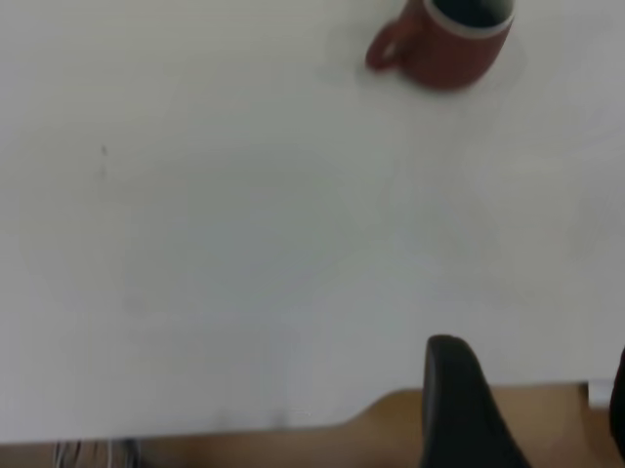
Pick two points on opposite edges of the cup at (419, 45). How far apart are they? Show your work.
True size ≈ 10.7 cm
Edge pixels: (370, 45), (503, 45)
Apparent size = 503 - 370 = 133 px
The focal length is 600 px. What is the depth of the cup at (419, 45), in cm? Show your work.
Distance from the camera = focal length * true size / apparent size = 600 * 10.7 / 133 = 48.3 cm
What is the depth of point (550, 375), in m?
0.48
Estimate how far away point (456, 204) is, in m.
0.51
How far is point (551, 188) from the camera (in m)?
0.53
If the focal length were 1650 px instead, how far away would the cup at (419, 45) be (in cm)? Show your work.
Distance from the camera = focal length * true size / apparent size = 1650 * 10.7 / 133 = 132.7 cm
